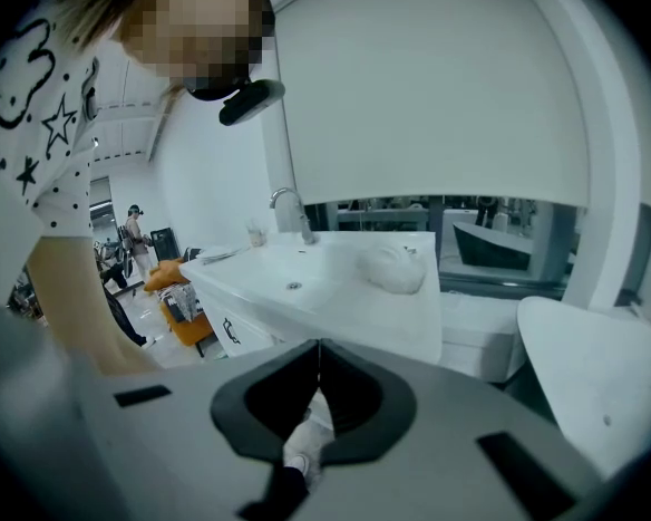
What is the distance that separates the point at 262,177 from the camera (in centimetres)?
83.5

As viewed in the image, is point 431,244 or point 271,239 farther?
point 271,239

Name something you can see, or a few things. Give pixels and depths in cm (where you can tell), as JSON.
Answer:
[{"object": "white sink cabinet", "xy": [320, 285], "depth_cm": 56.3}, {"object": "white round seat", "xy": [599, 380]}, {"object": "faucet", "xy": [308, 234], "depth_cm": 70.1}]

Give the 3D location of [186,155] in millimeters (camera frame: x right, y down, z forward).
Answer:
(-1413, -1055, 1225)

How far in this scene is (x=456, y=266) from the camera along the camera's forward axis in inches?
40.71

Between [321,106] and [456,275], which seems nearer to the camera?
[321,106]

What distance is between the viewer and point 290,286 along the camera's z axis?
23.71 inches

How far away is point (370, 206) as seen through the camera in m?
1.395

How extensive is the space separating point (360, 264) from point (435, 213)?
0.528 metres

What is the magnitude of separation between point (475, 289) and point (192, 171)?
7.911 feet

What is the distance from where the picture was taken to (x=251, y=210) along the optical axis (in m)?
0.978

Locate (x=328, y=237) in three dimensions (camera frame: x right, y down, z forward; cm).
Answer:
(1.3, -10.5, 74.5)

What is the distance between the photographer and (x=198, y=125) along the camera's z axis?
97.5 cm

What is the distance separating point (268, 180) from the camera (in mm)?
822

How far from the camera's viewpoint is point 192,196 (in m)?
1.396

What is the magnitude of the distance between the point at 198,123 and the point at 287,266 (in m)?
1.520

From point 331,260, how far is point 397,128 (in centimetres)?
64.1

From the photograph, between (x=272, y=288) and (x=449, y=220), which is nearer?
(x=272, y=288)
